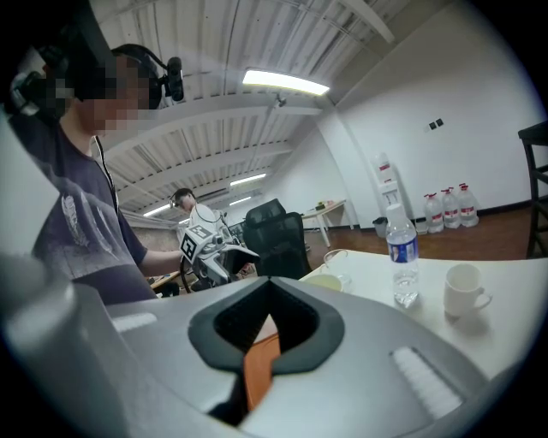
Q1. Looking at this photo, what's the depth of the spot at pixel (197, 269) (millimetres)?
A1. 272 millimetres

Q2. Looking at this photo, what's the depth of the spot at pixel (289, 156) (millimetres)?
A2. 3781 millimetres

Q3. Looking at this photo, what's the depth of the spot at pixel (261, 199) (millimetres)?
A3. 4793 millimetres

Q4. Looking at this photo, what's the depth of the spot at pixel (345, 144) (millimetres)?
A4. 2025 millimetres

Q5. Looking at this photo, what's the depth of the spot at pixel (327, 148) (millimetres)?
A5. 2615 millimetres

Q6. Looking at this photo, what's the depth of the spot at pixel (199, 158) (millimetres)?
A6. 2669 millimetres

